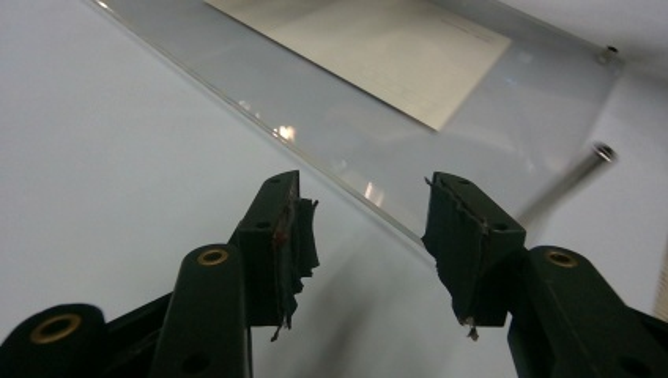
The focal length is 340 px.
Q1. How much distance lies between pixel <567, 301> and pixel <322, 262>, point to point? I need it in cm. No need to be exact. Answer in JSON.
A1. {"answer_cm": 9}

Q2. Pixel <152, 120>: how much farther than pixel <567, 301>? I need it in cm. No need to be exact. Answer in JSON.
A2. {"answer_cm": 12}

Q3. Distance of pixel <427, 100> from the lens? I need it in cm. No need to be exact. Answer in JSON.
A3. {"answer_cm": 21}

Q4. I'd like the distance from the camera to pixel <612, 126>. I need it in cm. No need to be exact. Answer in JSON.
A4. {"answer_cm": 22}

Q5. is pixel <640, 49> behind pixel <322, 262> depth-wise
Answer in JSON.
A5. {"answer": true}

